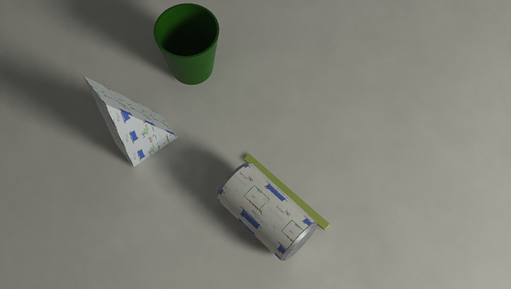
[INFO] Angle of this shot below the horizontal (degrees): 66
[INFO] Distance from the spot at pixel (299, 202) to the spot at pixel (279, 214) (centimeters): 7.9
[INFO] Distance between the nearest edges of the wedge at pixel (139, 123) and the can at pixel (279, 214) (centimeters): 11.1
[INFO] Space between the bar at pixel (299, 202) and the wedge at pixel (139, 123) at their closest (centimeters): 9.9
